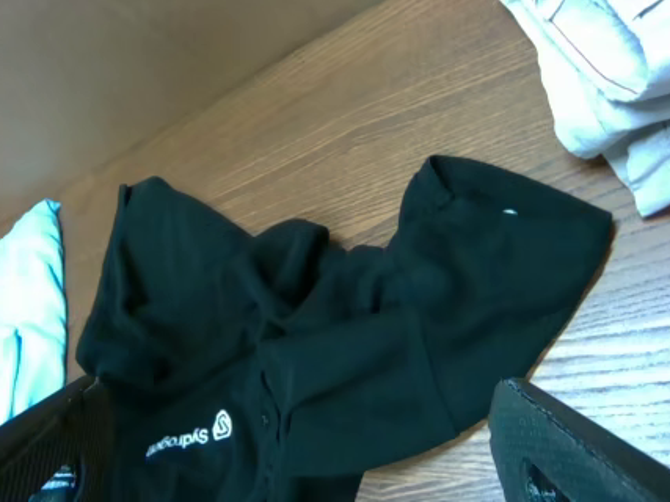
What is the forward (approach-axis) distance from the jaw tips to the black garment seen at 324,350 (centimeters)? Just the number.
18.7
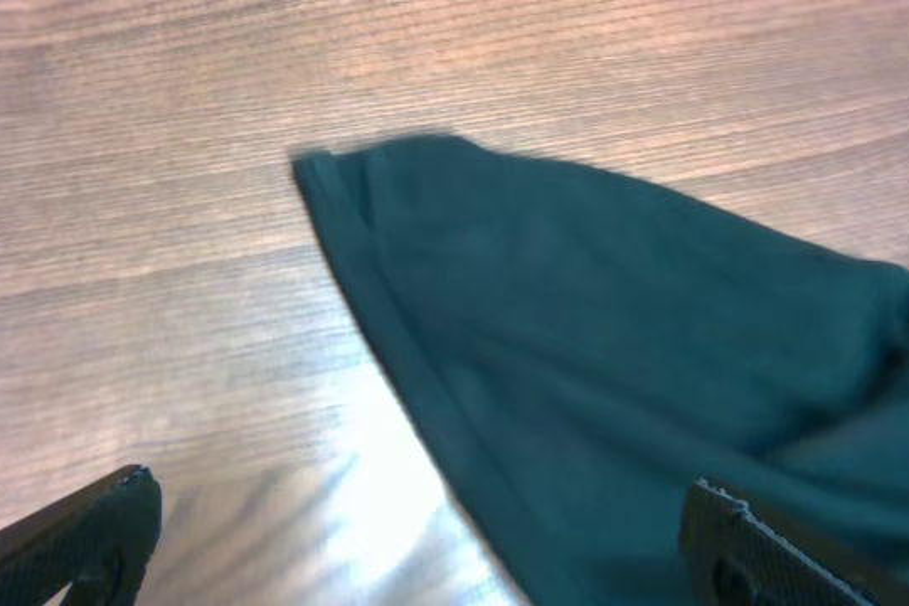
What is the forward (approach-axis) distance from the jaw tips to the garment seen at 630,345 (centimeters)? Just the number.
13.8
